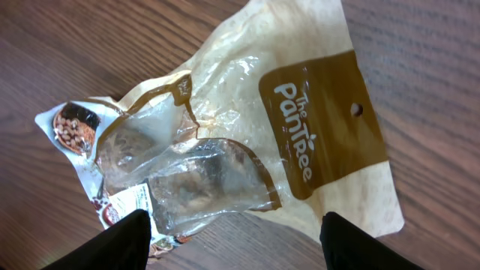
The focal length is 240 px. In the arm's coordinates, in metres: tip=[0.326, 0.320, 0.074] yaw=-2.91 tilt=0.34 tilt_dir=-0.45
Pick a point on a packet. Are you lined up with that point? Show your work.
Packet: pixel (235, 135)
Spot straight below the gripper: (263, 170)
Error right in the image: about -0.019 m
Error up in the image: about 0.021 m
Image right, in the arm's axes = (cos(yaw), sin(yaw)) = (cos(-2.91), sin(-2.91)) = (-0.973, -0.230)
Image up, in the arm's axes = (-sin(yaw), cos(yaw)) = (0.230, -0.973)
Move = error right * image right + error up * image up = -0.019 * (-0.973, -0.230) + 0.021 * (0.230, -0.973) = (0.023, -0.016) m
Goal = tip + move = (0.326, 0.320) + (0.023, -0.016) = (0.349, 0.304) m
Length of the move = sqrt(0.023^2 + (-0.016)^2) = 0.028 m
Lined up (within 0.02 m)? 0.028 >= 0.02, so no
